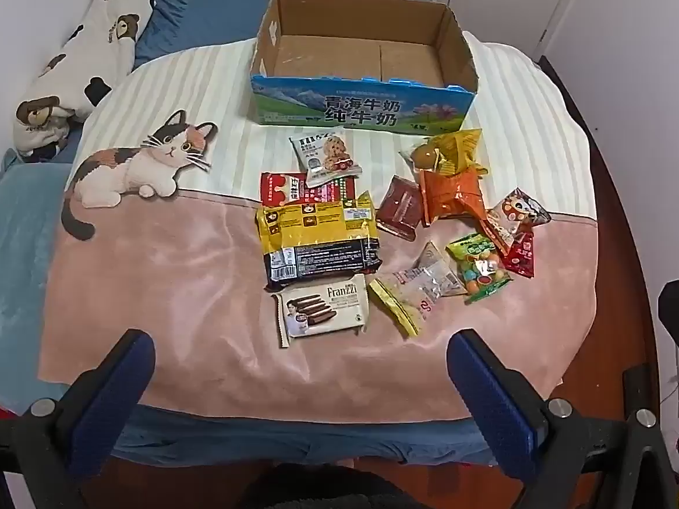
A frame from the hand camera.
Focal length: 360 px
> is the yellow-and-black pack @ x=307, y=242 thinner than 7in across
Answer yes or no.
Yes.
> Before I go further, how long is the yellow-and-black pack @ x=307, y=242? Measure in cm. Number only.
12.5
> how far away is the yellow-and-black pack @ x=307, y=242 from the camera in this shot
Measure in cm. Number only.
37.8
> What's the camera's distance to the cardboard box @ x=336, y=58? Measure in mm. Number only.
505
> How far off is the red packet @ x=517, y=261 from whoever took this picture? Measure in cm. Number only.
35.8
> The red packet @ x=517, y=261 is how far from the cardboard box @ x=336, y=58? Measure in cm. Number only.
38.6
